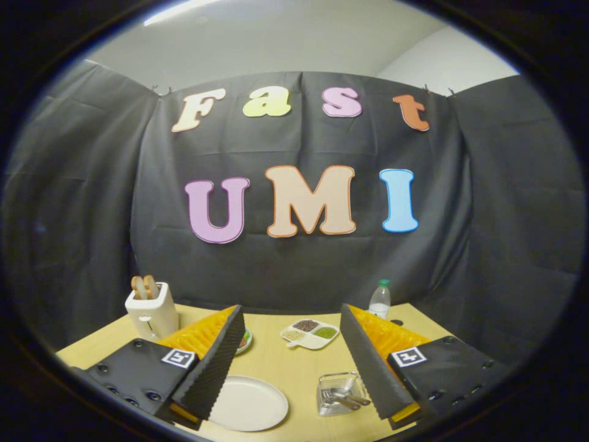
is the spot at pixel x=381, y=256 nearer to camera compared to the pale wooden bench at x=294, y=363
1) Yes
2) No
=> 2
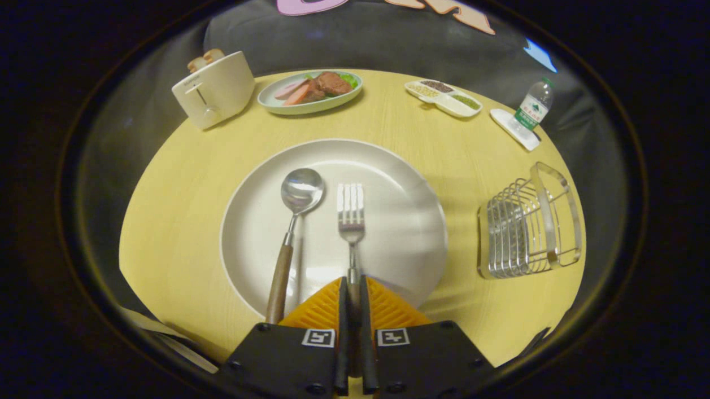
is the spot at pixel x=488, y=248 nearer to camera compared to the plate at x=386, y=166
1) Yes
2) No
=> 1
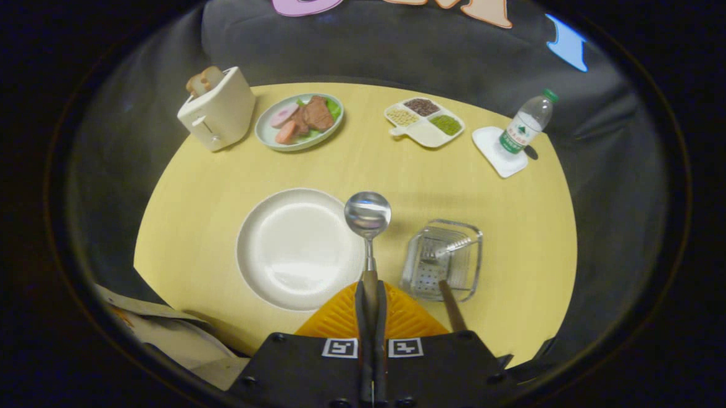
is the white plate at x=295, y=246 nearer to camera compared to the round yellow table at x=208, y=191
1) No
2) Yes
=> 2
